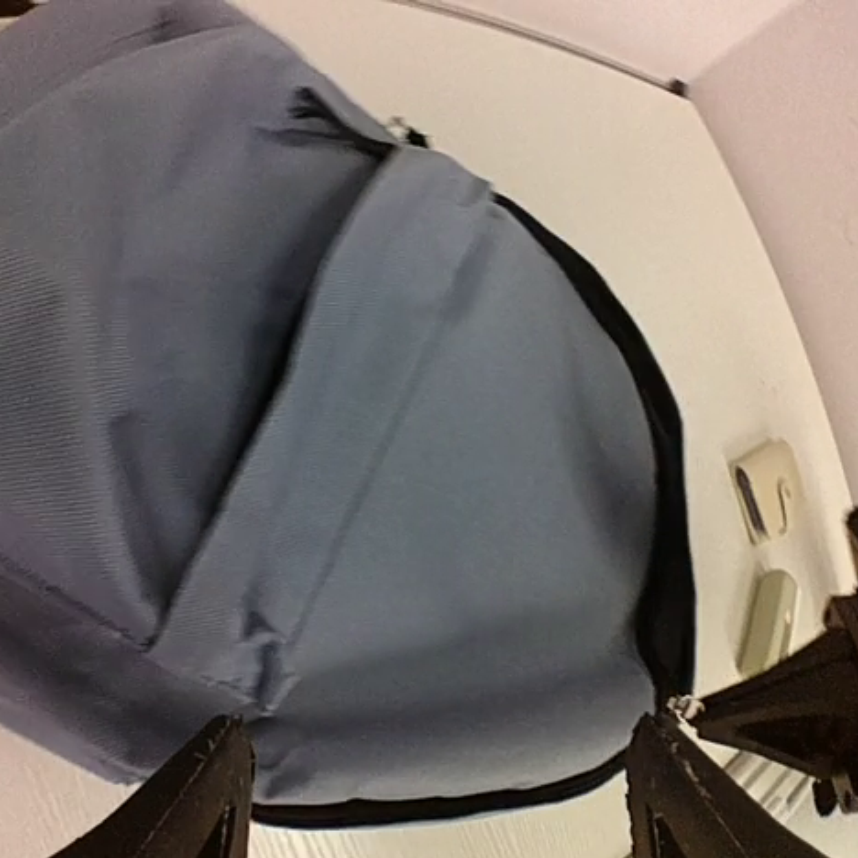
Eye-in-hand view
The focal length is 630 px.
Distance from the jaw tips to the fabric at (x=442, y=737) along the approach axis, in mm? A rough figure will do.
74
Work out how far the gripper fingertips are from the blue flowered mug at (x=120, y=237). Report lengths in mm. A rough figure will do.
no blue flowered mug in view
